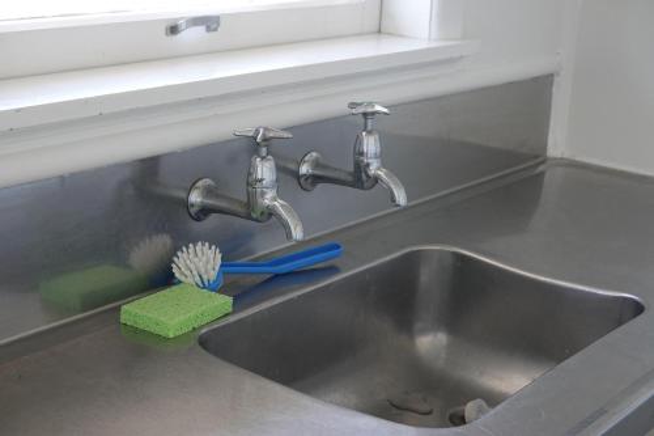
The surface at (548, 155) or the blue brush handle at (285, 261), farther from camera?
The surface at (548, 155).
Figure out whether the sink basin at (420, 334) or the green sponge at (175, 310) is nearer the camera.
The green sponge.
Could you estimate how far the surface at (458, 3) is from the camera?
1.98 metres.
